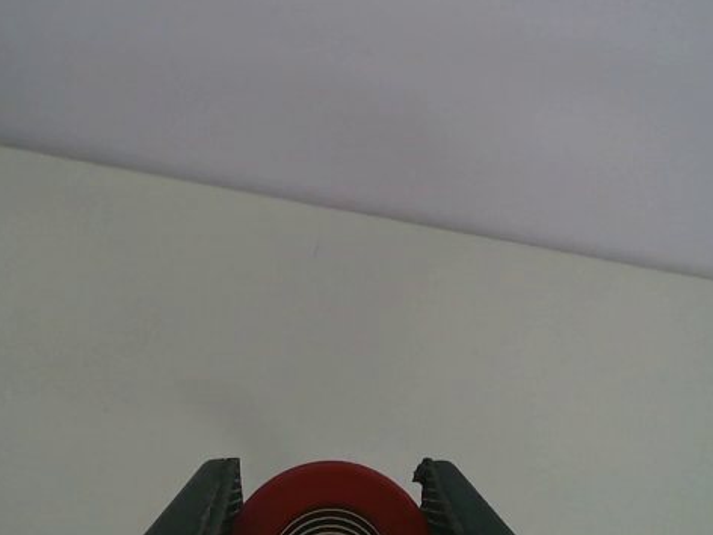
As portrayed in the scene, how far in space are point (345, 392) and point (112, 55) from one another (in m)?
0.203

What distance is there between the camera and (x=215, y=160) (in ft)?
1.098

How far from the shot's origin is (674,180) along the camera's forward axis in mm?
298

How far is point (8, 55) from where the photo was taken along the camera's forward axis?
11.97 inches

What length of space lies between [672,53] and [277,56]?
0.172 meters

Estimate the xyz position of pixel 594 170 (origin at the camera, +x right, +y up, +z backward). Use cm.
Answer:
(11.8, 4.8, -30.1)

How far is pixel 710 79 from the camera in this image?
0.848 feet

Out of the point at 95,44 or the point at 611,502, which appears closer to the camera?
the point at 611,502

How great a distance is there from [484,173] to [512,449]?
13.9cm

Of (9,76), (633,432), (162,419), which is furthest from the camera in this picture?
(9,76)

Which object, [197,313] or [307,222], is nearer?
[197,313]

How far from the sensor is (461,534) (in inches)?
2.47

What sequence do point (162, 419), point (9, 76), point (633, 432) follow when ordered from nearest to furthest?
point (162, 419)
point (633, 432)
point (9, 76)

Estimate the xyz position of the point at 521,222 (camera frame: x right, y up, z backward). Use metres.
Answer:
(0.092, 0.024, -0.335)

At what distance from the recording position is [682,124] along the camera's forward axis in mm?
276

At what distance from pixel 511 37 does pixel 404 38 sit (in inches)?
1.80

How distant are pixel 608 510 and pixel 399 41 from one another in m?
0.220

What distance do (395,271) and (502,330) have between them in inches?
2.45

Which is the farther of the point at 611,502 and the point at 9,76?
the point at 9,76

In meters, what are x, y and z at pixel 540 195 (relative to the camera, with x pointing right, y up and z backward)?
(0.096, 0.038, -0.318)

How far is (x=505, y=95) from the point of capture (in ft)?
0.915

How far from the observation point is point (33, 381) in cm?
25.3

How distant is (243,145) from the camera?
0.324 metres
